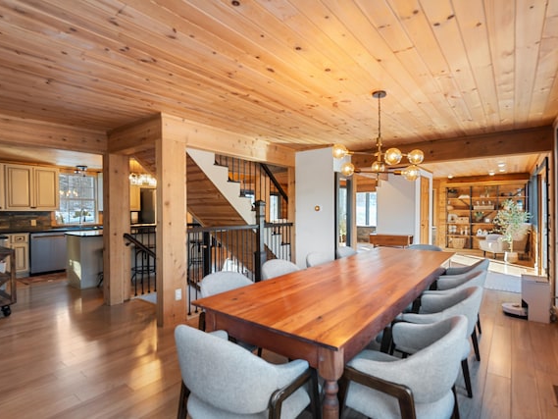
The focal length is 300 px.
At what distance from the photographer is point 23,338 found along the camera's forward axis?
3075 millimetres

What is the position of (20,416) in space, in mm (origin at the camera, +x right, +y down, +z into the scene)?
(-1647, 1316, 1918)

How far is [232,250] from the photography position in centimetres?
606

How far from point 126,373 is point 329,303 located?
179 cm

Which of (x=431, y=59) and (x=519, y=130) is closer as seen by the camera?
(x=431, y=59)

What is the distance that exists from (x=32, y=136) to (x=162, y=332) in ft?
8.69

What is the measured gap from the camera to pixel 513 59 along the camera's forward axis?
211 cm

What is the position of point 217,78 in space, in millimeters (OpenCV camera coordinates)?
(-486, -1025, 2389)

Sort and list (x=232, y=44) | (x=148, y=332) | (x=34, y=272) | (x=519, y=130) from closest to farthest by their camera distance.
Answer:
(x=232, y=44)
(x=148, y=332)
(x=519, y=130)
(x=34, y=272)

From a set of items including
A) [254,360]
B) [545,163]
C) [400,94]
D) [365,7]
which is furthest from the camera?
[545,163]

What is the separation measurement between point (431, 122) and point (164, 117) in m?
3.08

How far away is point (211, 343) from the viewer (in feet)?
3.84

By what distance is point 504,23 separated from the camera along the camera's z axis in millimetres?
1677

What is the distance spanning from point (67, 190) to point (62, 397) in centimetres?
611

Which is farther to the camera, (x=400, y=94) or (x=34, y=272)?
(x=34, y=272)

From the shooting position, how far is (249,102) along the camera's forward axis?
2.94 meters

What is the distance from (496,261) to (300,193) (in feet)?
20.2

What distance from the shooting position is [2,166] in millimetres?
5671

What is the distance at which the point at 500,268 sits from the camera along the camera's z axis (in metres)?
6.92

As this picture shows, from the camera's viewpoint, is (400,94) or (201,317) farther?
(400,94)

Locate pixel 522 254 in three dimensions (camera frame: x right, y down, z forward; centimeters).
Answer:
(678, 126, 857)

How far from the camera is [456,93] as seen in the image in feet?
9.01

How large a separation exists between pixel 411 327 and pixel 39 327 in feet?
12.6
